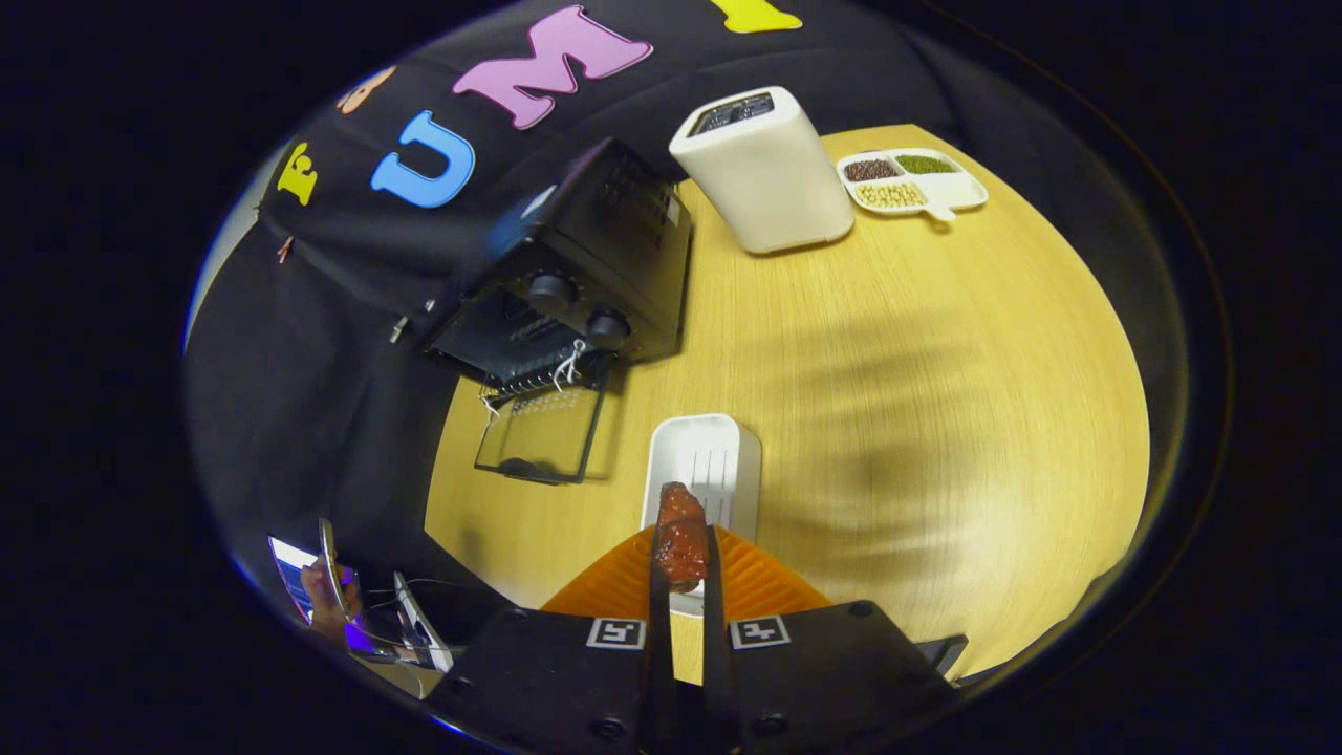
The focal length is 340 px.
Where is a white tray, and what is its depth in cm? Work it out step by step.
Position in the image: (706, 449)
Edges: (648, 467), (760, 479)
Apparent size = sqrt((760 - 648)^2 + (479 - 467)^2) = 113 px
Physical size ≈ 8.1 cm
Distance = focal length * physical size / apparent size = 340 * 8.1 / 113 = 24.4 cm
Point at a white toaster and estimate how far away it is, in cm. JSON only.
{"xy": [748, 150], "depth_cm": 18.9}
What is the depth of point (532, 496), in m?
0.393
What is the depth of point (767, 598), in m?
0.079
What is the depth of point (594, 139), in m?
0.500
